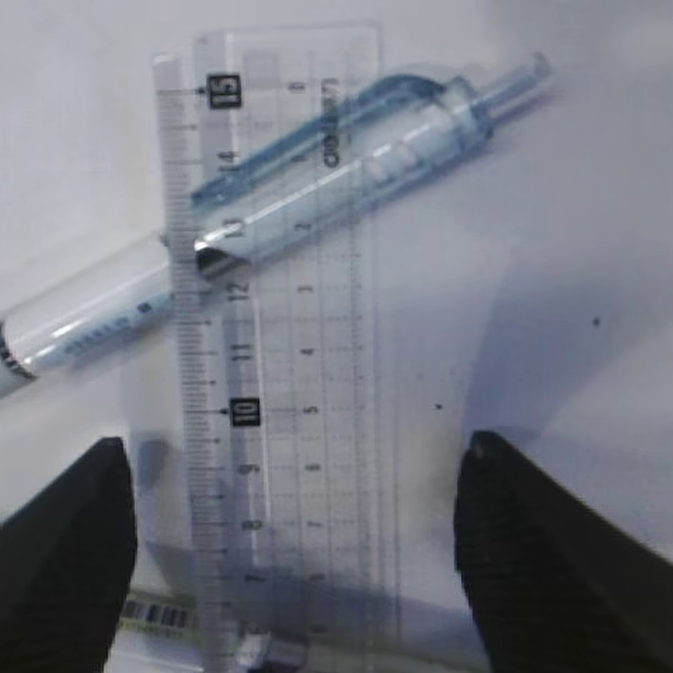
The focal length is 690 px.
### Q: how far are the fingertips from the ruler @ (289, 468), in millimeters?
5 millimeters

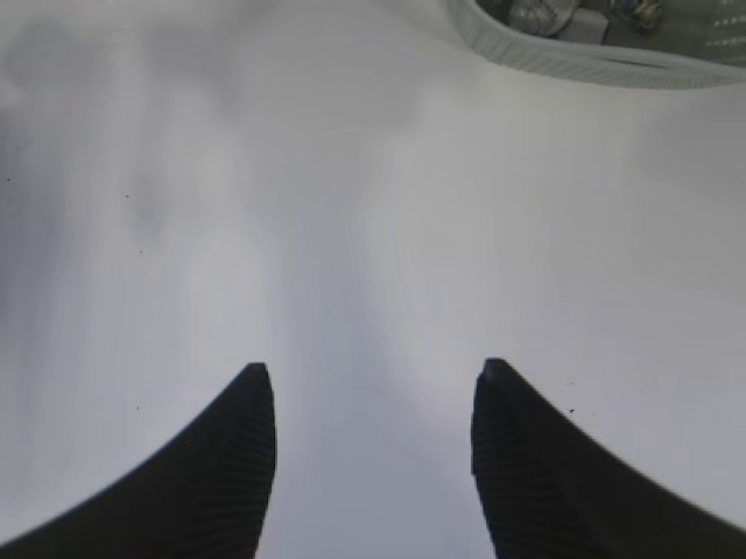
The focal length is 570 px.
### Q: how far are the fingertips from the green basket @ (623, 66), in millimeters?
163 millimeters

